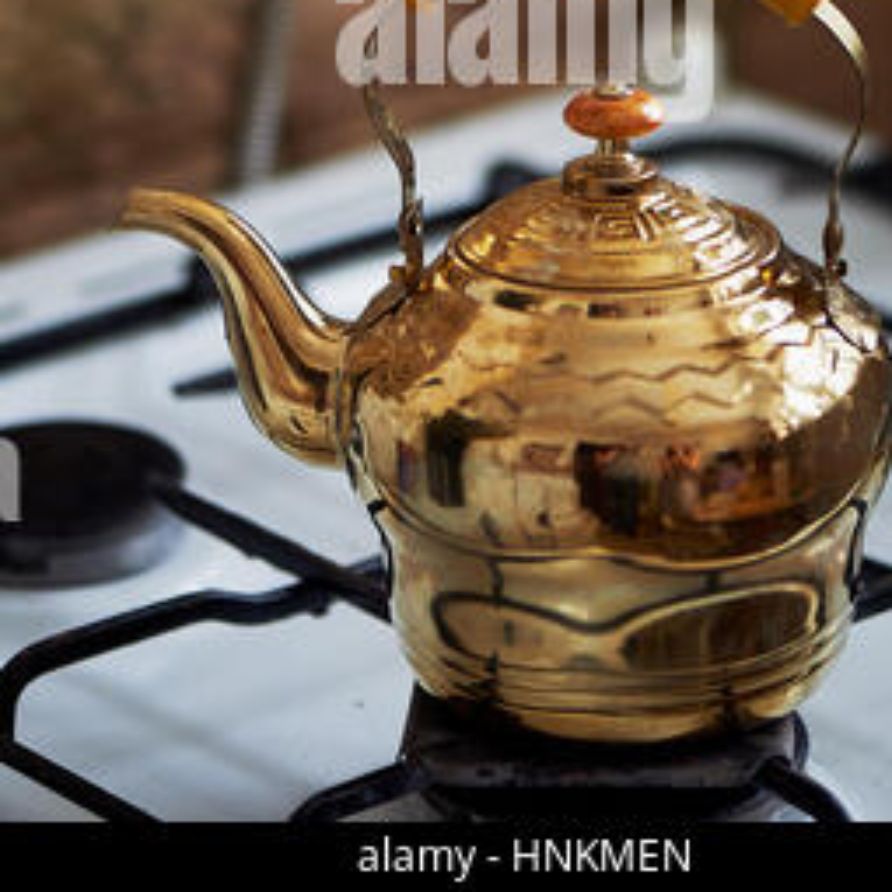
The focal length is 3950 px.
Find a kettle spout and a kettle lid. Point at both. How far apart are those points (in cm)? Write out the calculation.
Kettle spout: pixel (260, 323), depth ~ 127.1 cm
Kettle lid: pixel (613, 218), depth ~ 120.3 cm
Offset across the image ~ 11.8 cm
Depth offset = 127.1 - 120.3 = 6.8 cm
Total distance = sqrt(offset across the image**2 + depth offset**2) = sqrt(11.8**2 + 6.8**2) = 13.6 cm
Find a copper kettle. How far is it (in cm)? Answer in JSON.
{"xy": [592, 393], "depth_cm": 116.4}
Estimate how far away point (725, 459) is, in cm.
116.3
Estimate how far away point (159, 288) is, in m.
1.648
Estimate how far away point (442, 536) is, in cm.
118.2
